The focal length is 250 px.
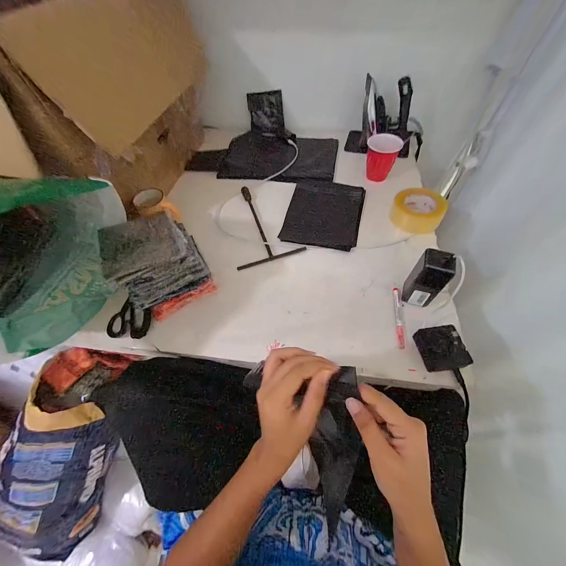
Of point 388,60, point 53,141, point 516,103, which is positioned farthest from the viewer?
point 388,60

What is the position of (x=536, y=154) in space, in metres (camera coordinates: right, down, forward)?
(0.619, -0.313, 0.611)

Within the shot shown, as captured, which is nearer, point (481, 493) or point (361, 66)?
point (481, 493)

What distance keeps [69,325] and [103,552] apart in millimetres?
1056

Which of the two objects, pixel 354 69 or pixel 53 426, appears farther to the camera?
pixel 354 69

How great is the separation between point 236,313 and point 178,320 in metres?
0.12

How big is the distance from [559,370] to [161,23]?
133.5 centimetres

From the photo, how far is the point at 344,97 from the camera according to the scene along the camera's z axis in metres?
1.06

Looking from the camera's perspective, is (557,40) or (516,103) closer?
(557,40)

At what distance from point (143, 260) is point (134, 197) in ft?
1.04

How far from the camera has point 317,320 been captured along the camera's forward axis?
543mm

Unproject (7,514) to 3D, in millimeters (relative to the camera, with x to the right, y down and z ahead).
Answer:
(-803, 675, 730)

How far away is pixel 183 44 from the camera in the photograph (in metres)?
0.81

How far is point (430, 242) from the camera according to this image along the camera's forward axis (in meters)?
0.64

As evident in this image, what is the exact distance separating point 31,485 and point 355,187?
1278 mm

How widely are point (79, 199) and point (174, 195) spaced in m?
0.24

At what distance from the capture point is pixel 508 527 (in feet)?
1.71

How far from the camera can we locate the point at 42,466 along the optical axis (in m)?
0.70

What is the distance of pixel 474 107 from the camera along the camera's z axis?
0.80 metres

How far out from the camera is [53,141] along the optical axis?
48.0 cm

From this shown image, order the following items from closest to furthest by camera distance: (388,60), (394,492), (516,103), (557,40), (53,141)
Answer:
(394,492) → (53,141) → (557,40) → (516,103) → (388,60)

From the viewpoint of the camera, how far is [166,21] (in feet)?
2.46

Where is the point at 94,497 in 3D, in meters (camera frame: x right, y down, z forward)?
(-0.660, 0.751, 0.875)
